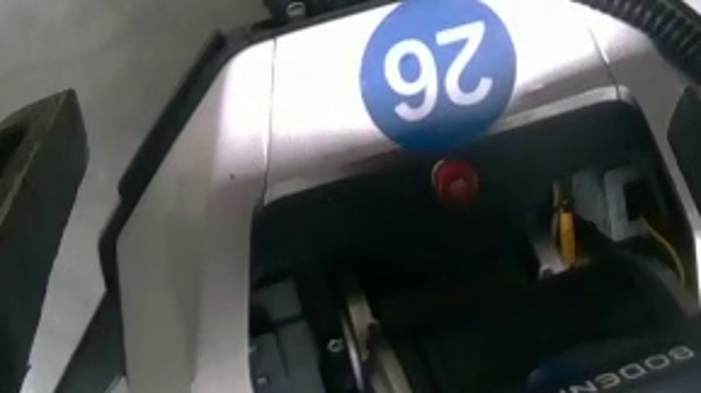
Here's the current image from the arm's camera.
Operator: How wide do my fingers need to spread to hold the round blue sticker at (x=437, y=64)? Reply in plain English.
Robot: I'd put it at 9.7 centimetres.
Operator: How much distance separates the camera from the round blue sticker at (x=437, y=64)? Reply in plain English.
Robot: Around 48.3 centimetres.
